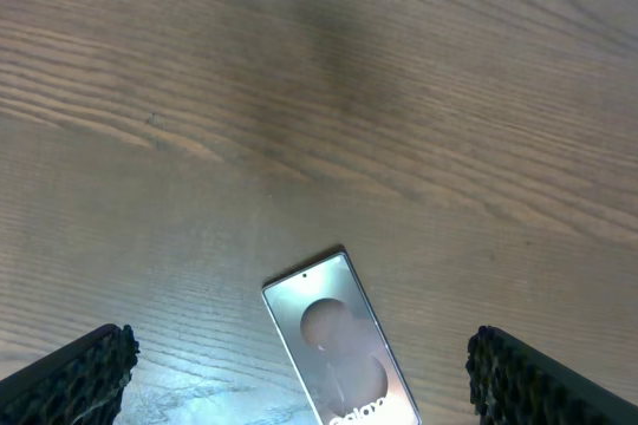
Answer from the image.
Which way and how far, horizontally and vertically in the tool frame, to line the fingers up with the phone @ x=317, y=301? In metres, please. Shift 0.012m right and 0.141m down.
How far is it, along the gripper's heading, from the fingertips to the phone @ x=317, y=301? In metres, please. 0.192m from the fingertips.
